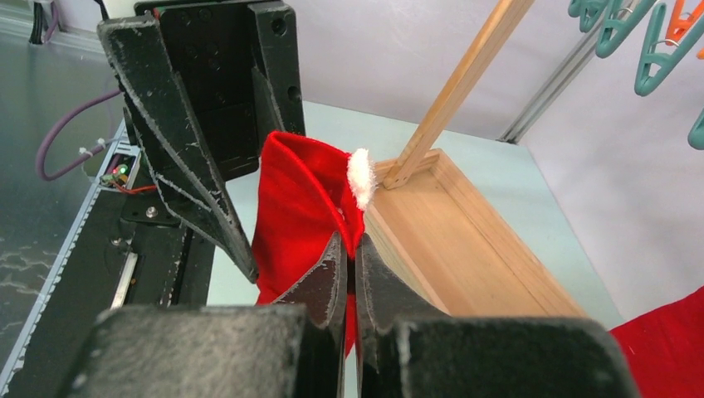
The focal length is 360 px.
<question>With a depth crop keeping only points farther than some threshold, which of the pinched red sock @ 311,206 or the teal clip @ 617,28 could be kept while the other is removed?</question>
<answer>The teal clip.</answer>
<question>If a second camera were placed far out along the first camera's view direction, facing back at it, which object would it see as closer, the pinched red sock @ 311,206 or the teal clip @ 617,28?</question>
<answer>The teal clip.</answer>
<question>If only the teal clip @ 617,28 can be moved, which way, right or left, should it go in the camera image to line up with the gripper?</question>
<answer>Left.</answer>
